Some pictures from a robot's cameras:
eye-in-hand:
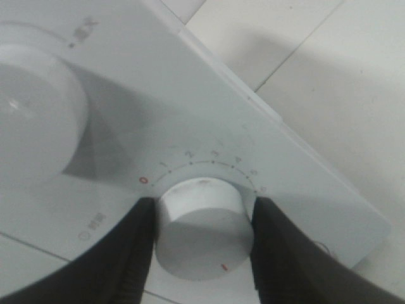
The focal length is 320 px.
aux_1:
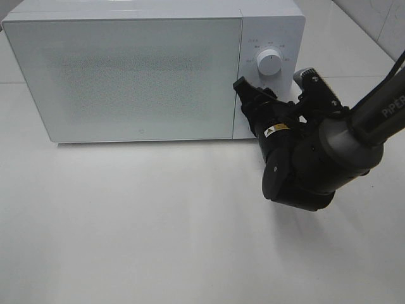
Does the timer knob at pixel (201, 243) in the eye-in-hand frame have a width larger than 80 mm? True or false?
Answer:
False.
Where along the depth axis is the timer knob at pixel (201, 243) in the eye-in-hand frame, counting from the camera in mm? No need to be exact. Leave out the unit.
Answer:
110
